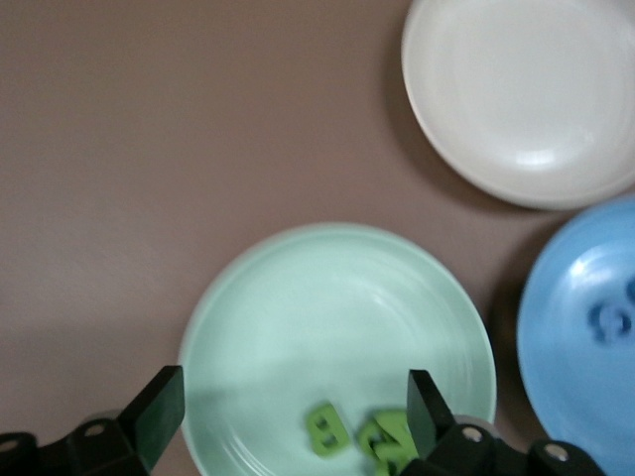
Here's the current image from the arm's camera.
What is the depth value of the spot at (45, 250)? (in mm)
~250mm.

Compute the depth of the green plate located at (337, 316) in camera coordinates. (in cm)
~24.8cm.

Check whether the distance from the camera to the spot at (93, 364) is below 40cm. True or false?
True.

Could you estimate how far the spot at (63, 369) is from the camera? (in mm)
~244mm.

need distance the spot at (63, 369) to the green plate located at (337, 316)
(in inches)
~7.1in.

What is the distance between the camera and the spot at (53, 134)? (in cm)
~25.6cm.

